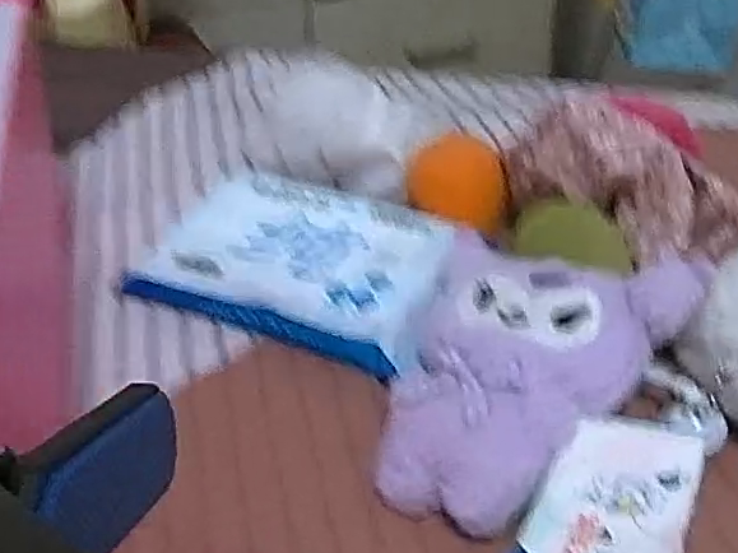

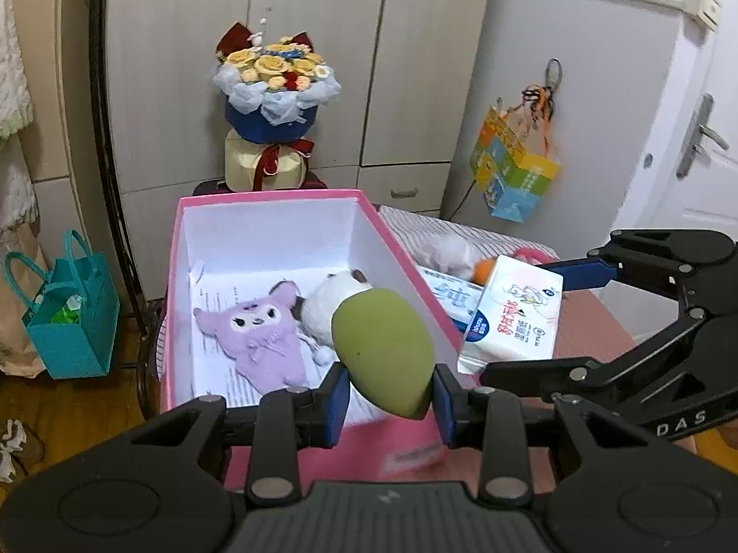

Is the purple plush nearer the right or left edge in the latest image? left
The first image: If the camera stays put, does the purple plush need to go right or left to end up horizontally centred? left
